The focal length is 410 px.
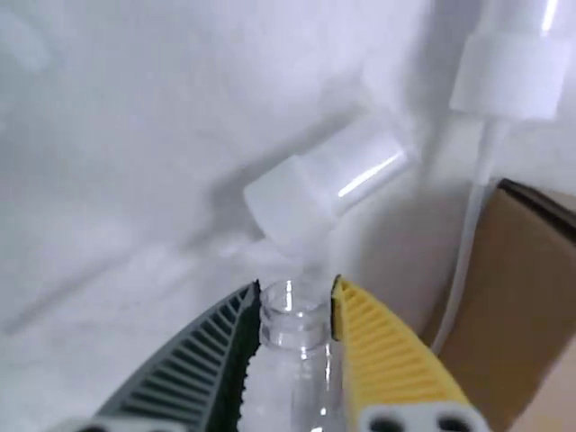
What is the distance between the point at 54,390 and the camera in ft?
0.565

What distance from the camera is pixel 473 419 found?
7.5 cm

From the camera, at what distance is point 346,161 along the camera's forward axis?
11.6 centimetres

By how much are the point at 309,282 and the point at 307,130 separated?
0.173 ft

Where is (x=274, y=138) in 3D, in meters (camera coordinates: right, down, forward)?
(-0.004, -0.023, 0.120)

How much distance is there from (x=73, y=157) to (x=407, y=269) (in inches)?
4.46

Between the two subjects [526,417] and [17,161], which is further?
[17,161]

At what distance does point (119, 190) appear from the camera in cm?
12.9

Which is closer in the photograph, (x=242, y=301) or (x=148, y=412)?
(x=148, y=412)

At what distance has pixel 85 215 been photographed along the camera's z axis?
0.133 meters

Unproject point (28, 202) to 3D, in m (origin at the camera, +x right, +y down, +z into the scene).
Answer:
(-0.084, -0.005, 0.132)

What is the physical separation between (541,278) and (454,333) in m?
0.040

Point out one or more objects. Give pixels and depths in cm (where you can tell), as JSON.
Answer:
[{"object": "white table", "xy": [118, 135], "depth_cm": 12.1}, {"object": "cardboard box", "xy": [532, 280], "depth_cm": 9.7}, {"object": "clear bottle", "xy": [293, 334]}]

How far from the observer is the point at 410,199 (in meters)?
0.128

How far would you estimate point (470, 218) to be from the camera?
0.419ft

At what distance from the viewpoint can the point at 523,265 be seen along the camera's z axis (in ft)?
0.333

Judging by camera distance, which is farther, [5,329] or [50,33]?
[5,329]

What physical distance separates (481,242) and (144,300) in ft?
0.383
